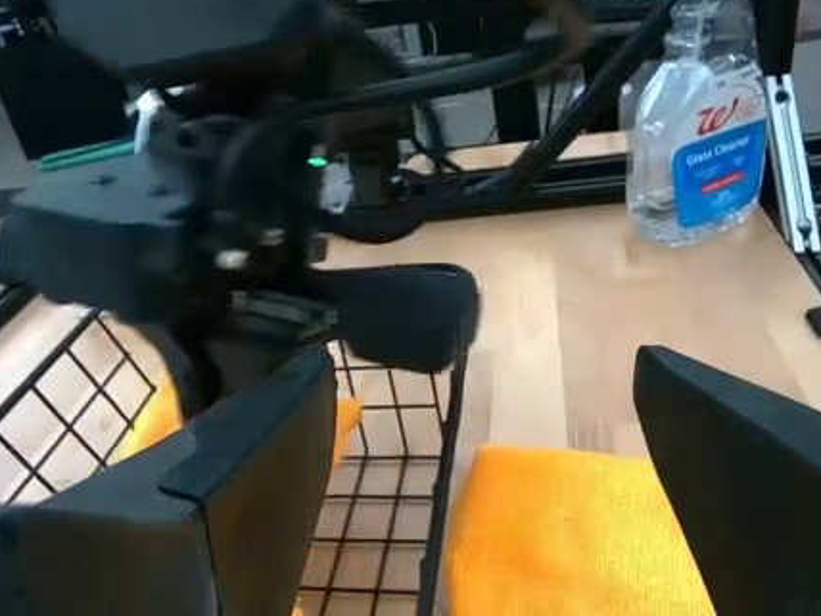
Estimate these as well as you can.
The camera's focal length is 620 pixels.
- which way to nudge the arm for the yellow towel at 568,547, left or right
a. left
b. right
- b
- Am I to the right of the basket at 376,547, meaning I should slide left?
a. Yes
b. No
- a
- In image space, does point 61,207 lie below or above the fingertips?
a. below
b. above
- b
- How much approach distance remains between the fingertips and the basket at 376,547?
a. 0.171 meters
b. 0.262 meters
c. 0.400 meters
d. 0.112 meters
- a
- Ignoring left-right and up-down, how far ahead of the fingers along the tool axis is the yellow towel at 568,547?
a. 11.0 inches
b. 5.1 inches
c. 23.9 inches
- b
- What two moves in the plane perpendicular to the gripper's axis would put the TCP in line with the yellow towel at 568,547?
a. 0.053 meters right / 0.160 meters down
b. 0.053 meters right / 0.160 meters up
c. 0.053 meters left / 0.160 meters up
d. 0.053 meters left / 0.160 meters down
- a
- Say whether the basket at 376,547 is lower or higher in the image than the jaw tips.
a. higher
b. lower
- b
